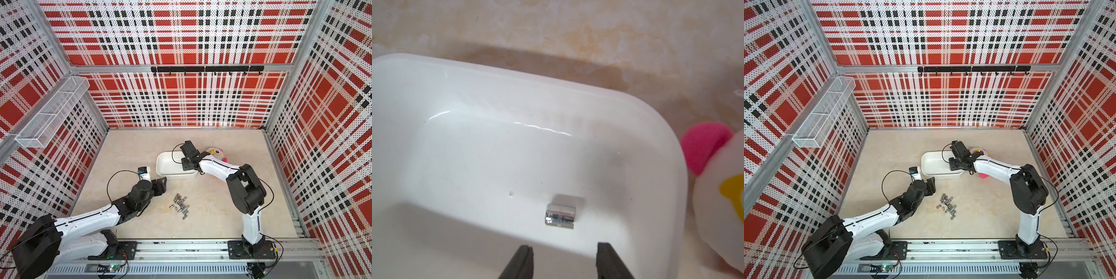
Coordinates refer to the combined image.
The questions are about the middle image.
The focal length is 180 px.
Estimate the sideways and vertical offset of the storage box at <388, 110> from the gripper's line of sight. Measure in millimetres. left 157; up 51
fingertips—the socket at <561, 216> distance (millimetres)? 62
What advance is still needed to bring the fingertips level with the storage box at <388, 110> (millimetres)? 97
